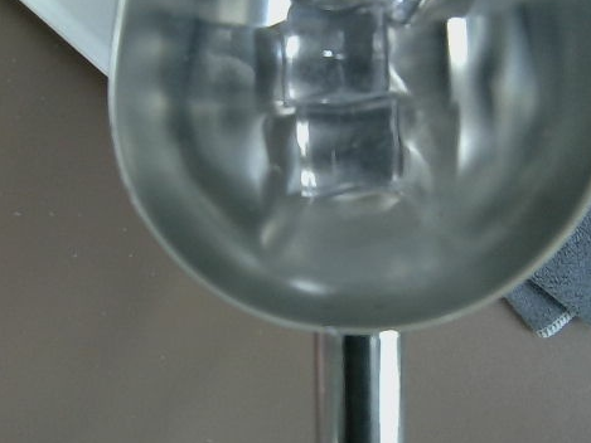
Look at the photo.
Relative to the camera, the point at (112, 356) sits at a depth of 30 cm.
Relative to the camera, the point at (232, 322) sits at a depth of 30 cm.
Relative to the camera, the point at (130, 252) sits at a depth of 30 cm.
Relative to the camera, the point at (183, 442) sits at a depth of 31 cm.
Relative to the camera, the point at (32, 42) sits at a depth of 28 cm.
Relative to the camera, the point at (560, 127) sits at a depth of 21 cm.
